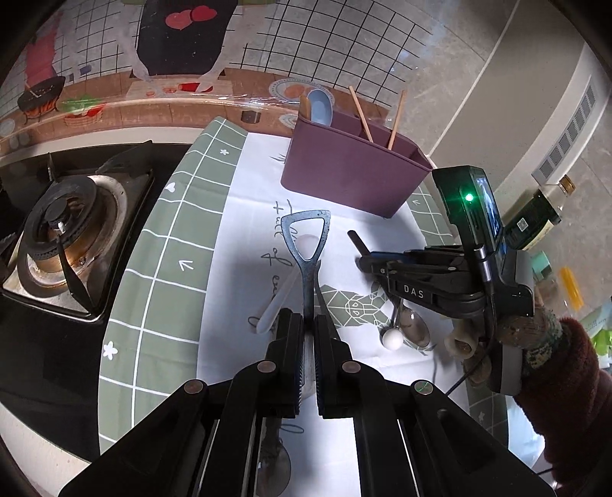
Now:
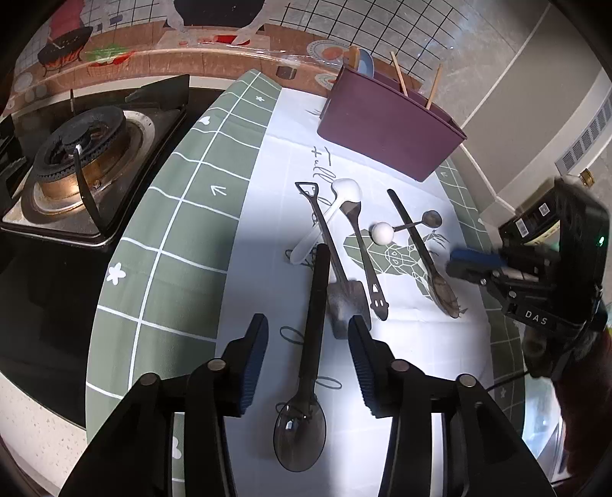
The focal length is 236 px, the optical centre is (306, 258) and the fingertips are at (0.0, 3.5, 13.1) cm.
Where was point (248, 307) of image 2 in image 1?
[219, 371]
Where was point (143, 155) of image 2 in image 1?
[119, 228]
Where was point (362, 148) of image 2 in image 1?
[325, 194]
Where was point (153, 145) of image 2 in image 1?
[127, 216]
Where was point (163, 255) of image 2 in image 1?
[145, 333]
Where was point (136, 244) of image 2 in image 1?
[122, 325]
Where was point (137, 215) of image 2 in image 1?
[120, 297]
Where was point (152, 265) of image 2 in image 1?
[137, 342]
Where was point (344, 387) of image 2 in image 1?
[306, 431]
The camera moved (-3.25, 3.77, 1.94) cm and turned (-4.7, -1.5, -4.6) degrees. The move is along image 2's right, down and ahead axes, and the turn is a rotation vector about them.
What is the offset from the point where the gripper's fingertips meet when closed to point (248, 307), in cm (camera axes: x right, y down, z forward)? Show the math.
Same point in image 1: (219, 371)
Lens distortion: too large to triangulate
Estimated depth: about 15.0 cm
Right of the camera = (x - centre x) * depth / focal length = (248 - 306) * 15.0 / 236 = -3.7 cm
Down from the camera = (y - centre y) * depth / focal length = (307 - 258) * 15.0 / 236 = 3.1 cm
From the fingertips = (right, down, depth) - fingertips = (-3.7, 3.1, 15.0) - (0.0, 3.5, 13.1) = (-3.7, -0.4, 1.9) cm
Would closing now pinch that exact spot? no
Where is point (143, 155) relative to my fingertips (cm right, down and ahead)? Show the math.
Same point in image 1: (119, 228)
Lens distortion: too large to triangulate
Estimated depth: about 16.5 cm
Right of the camera: about -15.2 cm
Down from the camera: about -9.6 cm
From the fingertips = (right, down, depth) - fingertips = (-15.2, -9.6, 16.5) - (0.0, 3.5, 13.1) = (-15.2, -13.1, 3.4) cm
Would closing now pinch that exact spot? no
